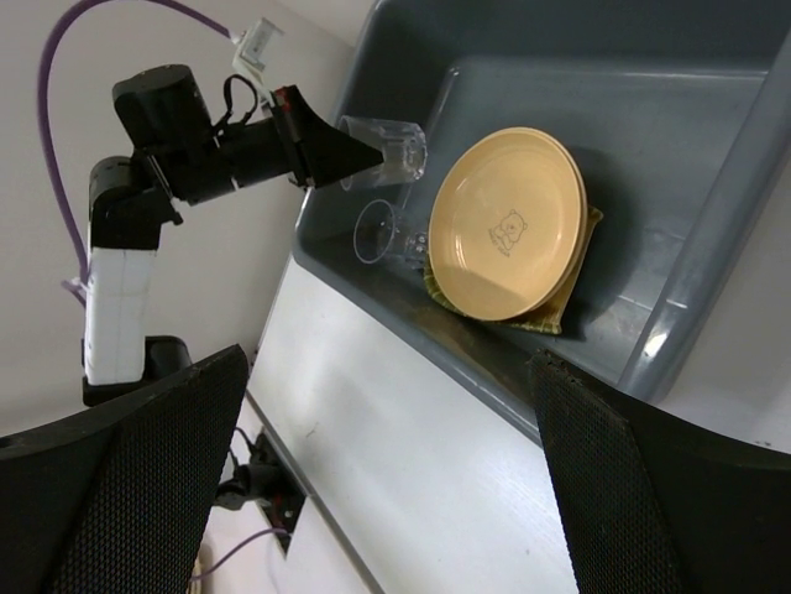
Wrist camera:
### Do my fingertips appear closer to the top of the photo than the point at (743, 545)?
Yes.

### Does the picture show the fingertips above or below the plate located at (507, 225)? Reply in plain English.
The fingertips appear below the plate located at (507, 225) in the picture.

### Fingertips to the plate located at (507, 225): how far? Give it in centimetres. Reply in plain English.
Straight-line range from the fingertips to the plate: 40 cm.

